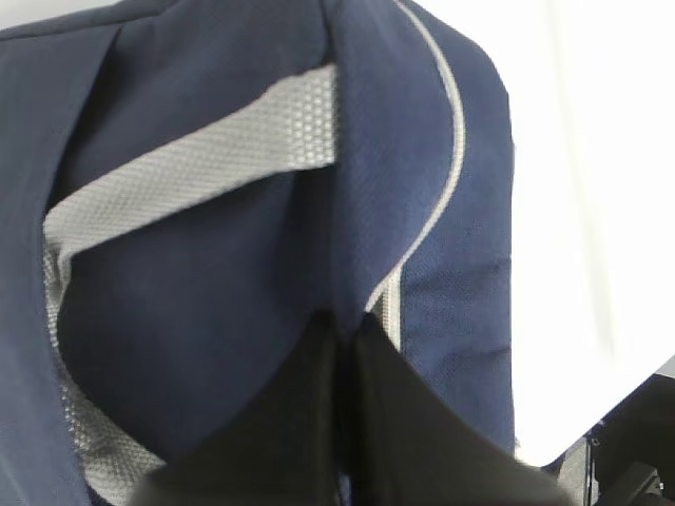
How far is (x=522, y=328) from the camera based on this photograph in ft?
1.61

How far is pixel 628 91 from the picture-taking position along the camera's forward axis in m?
0.56

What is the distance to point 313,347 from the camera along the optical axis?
97 mm

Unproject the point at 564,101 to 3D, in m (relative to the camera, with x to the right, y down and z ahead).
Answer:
(0.223, -0.131, 0.512)

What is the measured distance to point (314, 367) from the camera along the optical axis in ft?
0.29

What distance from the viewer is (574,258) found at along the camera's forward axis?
20.72 inches

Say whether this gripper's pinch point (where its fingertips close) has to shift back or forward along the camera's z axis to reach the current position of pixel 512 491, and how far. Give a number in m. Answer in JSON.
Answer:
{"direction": "back", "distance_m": 0.065}

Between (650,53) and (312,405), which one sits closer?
(312,405)

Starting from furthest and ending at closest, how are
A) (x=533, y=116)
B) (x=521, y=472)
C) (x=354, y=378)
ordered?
(x=533, y=116)
(x=354, y=378)
(x=521, y=472)

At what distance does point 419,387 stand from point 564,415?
0.52 m

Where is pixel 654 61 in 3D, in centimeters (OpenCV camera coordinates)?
(35.6, -19.6, 58.8)

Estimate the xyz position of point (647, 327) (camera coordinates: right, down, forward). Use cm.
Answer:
(35.4, 10.5, 59.9)

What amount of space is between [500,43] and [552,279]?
9.00 inches

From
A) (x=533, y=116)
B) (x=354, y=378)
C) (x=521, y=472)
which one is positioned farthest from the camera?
(x=533, y=116)

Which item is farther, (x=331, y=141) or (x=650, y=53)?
(x=650, y=53)

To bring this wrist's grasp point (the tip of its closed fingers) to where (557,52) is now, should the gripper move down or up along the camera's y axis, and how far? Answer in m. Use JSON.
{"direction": "up", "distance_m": 0.209}

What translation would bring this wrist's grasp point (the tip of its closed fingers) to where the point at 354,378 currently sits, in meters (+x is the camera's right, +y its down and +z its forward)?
(0.001, -0.005, -0.025)

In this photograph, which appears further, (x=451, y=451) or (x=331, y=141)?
(x=331, y=141)

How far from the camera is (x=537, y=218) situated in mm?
496

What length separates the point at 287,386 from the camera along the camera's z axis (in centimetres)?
8.3

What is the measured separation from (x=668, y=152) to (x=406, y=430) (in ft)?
2.18

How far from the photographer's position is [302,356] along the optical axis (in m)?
0.09

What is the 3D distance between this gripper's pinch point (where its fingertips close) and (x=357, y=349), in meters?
0.03

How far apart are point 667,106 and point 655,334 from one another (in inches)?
10.39

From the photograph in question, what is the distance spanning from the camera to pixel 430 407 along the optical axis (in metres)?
0.08

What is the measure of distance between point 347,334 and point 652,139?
61.4 centimetres

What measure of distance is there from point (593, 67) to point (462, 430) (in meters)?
0.56
